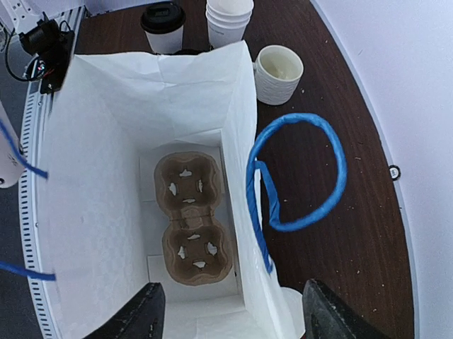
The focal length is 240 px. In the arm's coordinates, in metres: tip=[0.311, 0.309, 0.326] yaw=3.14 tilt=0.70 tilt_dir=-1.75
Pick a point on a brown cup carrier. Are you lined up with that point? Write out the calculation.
Brown cup carrier: pixel (195, 243)
Where the gripper would land, going straight down: (207, 250)
Gap right in the picture ≈ -0.020 m
Gap up in the picture ≈ 0.013 m
Picture right, in the arm's axes = (cos(yaw), sin(yaw)) = (cos(3.14), sin(3.14)) = (-1.000, 0.002)
Picture up, in the arm's axes = (-sin(yaw), cos(yaw)) = (-0.002, -1.000)
Move = gap right * picture right + gap up * picture up = -0.020 * (-1.000, 0.002) + 0.013 * (-0.002, -1.000) = (0.020, -0.013) m
Goal = tip + move = (0.311, 0.309) + (0.020, -0.013) = (0.331, 0.296) m
Length of the move = sqrt(0.020^2 + (-0.013)^2) = 0.024 m
Lined up (within 0.02 m)? 0.024 >= 0.02, so no
